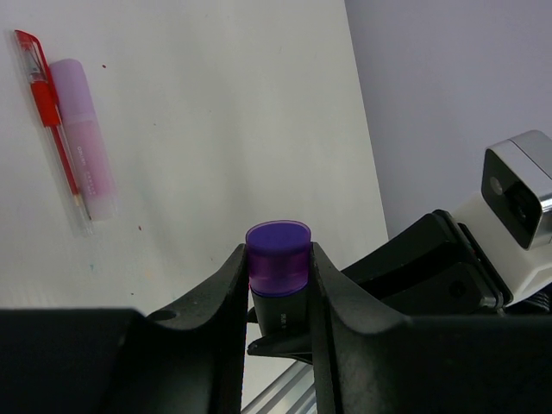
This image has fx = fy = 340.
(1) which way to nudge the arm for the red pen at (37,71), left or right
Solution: left
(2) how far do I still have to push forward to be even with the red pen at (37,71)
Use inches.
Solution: 5.6 in
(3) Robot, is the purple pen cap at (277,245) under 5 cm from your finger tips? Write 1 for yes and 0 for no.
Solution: 1
